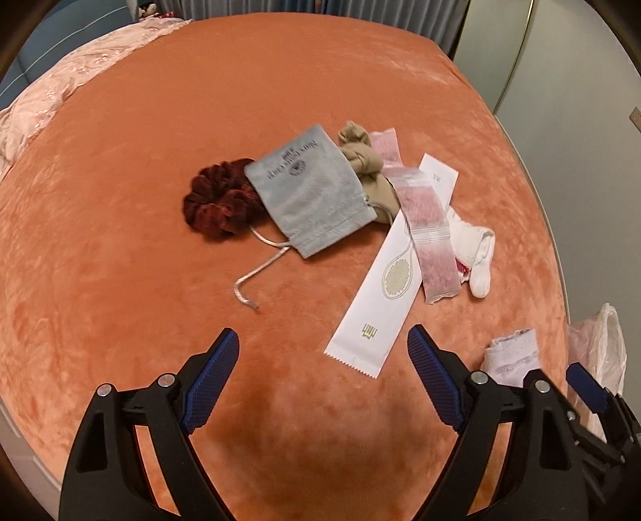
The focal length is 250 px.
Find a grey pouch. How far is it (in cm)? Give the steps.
Pixel: (308, 187)
Endpoints: (271, 216), (351, 168)
Size in the image = √((351 − 271)² + (216 − 168)²) = 93 px
True size ≈ 7.5 cm
Distance = focal length × true size / size in the image = 250 × 7.5 / 93 = 20.2 cm
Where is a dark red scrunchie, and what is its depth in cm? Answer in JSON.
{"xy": [223, 203], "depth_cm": 19.1}
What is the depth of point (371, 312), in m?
0.176
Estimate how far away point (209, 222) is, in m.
0.184
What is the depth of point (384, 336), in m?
0.171
